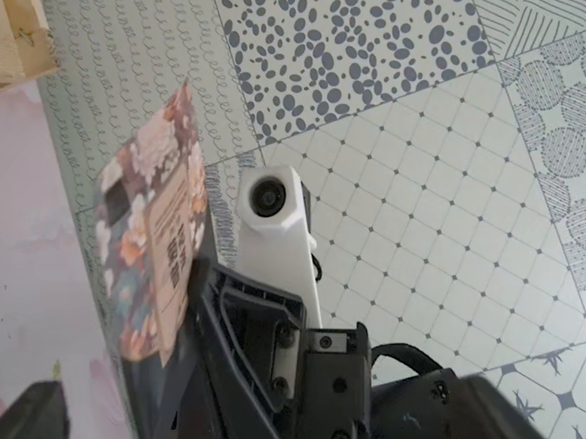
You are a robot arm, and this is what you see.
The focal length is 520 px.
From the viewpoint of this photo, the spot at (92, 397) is 65.2 centimetres away.
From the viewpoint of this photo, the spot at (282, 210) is 28.4 centimetres away.
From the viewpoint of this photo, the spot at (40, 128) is 66.1 centimetres away.
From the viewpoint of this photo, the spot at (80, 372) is 63.4 centimetres away.
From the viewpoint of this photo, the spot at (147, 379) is 15.7 centimetres away.
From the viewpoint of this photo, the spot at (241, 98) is 73.5 centimetres away.
